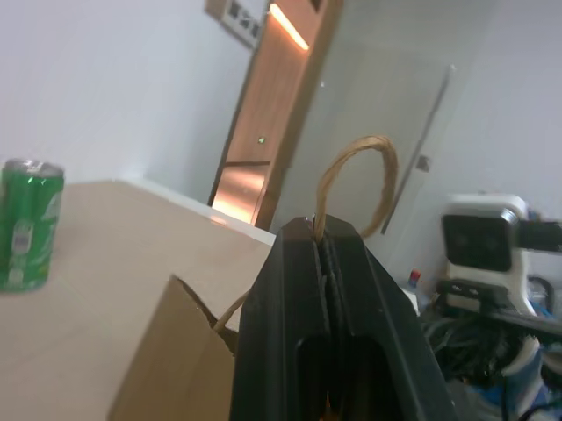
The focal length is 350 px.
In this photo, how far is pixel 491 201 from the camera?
0.698ft

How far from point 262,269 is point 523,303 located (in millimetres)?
209

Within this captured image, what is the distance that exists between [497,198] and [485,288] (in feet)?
0.185

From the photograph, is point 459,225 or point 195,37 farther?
point 195,37

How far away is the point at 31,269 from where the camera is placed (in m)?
0.374

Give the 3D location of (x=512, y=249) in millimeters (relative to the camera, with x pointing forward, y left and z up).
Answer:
(206, -139, -22)

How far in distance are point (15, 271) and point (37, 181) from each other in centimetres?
9.9

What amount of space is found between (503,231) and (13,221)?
436mm

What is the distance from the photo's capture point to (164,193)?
0.881 meters

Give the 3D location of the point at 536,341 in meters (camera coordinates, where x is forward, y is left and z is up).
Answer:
(0.206, -0.154, -0.078)

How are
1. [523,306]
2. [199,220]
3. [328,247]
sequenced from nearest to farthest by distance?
[328,247] → [523,306] → [199,220]

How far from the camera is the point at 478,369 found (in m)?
0.212

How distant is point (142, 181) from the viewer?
2.972 ft

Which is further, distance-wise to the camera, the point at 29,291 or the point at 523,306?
the point at 29,291

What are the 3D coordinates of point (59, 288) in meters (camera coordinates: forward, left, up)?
(0.406, 0.261, -0.091)

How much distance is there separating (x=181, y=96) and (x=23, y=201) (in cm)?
66.3

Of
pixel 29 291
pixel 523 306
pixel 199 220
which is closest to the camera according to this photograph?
pixel 523 306

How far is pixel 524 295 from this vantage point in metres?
0.208

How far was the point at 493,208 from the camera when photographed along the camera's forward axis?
8.24 inches

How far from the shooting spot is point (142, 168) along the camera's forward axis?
92.7cm

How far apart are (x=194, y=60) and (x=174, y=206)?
0.413 metres

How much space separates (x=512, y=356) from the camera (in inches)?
8.32
